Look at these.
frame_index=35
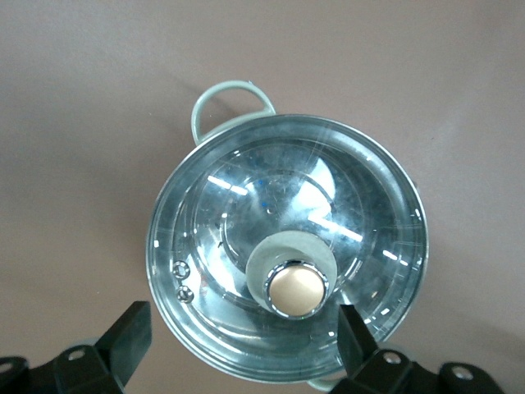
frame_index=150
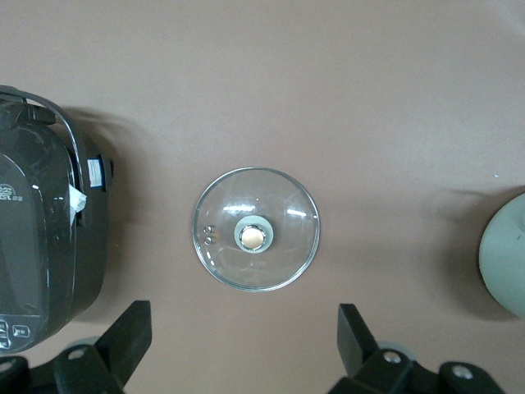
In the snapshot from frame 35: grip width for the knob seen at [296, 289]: 2.4 inches
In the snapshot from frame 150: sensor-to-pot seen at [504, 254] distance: 20.2 inches
